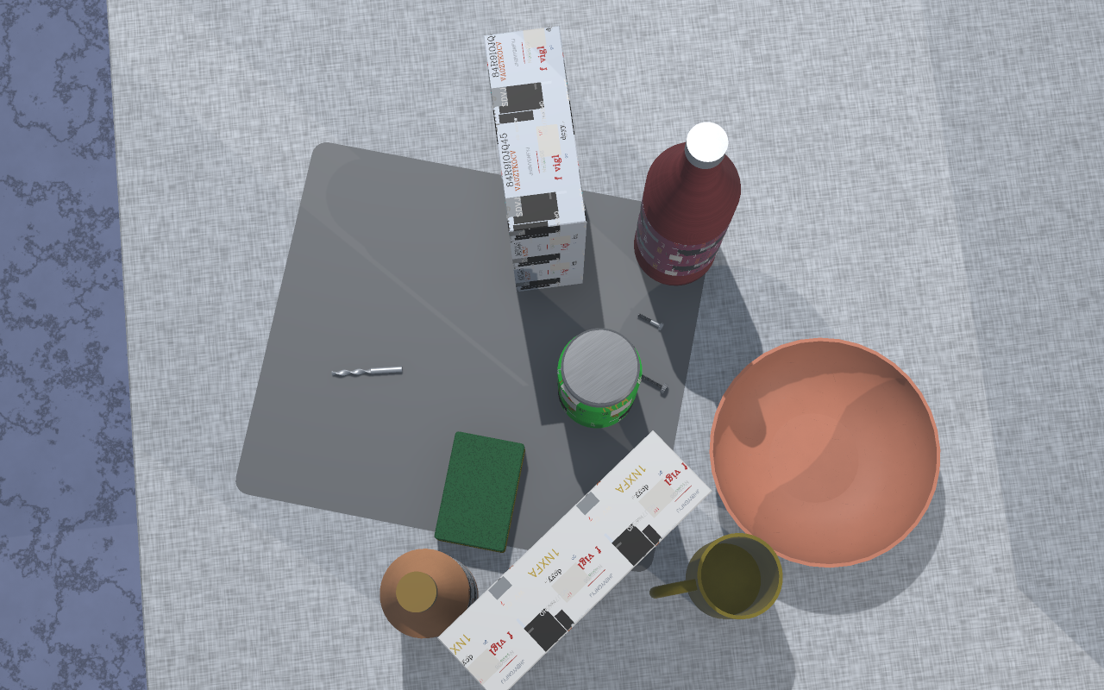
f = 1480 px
(1) Give me the range from the camera to the bottle located at (686, 207).
Solution: 3.8 feet.
(2) Kindly provide the distance between the bottle located at (686, 207) and the sponge located at (479, 492).
Solution: 1.1 feet.
(3) How far is the spot at (153, 243) away from the jar located at (599, 378)?
Solution: 1.5 feet.
(4) Less than 9 feet from the camera: is that where the sponge located at (479, 492) is? Reply YES or NO.
Solution: YES.
(5) Give the depth of the jar located at (599, 378) relative to the camera.
Solution: 4.0 feet.
